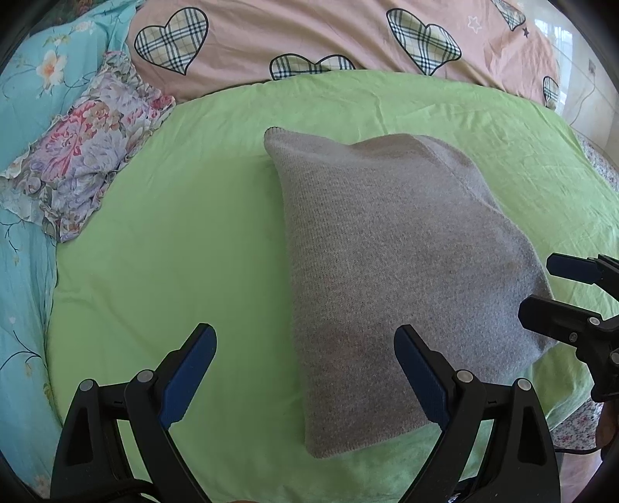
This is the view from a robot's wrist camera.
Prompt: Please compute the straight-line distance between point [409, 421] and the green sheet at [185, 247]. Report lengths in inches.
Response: Straight line: 9.8 in.

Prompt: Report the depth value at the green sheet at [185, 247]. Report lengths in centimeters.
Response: Its depth is about 23.0 cm.

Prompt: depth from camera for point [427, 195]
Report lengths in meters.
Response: It's roughly 0.174 m from the lens.

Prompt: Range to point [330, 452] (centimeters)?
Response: It's 10.2 cm away.

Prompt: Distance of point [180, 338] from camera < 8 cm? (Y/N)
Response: N

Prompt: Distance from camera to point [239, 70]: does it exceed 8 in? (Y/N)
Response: Y

